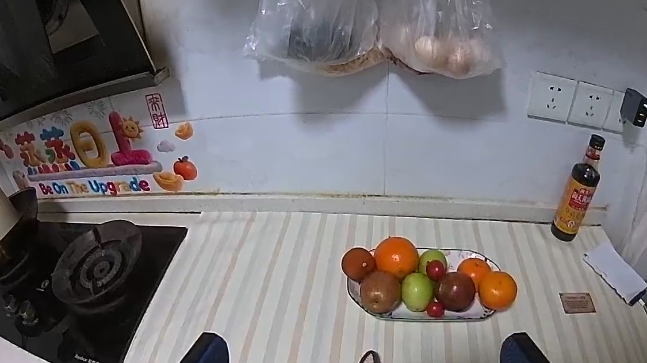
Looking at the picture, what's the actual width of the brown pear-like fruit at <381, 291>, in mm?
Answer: From the image, the width of the brown pear-like fruit at <381, 291> is estimated at 64 mm.
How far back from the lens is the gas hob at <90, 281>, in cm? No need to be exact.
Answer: The distance from the camera to the gas hob at <90, 281> is 58 cm.
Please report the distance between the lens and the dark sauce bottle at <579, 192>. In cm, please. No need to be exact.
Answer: Looking through the camera, the dark sauce bottle at <579, 192> is about 61 cm away.
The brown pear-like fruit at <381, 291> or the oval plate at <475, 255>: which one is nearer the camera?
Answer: Looking at the brown pear-like fruit at <381, 291> and the oval plate at <475, 255>, what sits nearer the lens is the brown pear-like fruit.
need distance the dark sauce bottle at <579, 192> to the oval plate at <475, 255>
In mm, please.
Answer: The distance from the dark sauce bottle at <579, 192> to the oval plate at <475, 255> is 259 mm.
